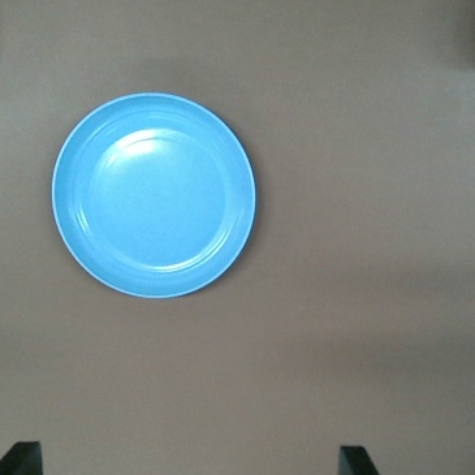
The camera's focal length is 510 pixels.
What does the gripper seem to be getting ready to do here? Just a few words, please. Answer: Possibly picking up the plate
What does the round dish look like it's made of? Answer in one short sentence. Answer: It looks like it's made of glossy plastic.
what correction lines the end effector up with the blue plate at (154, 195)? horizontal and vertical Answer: I'd say 6.1 cm left and 9.8 cm up.
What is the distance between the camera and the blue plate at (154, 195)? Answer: About 50.8 cm from the camera.
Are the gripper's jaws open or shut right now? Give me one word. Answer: Open
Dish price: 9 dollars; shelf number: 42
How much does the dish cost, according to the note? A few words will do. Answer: 9 dollars
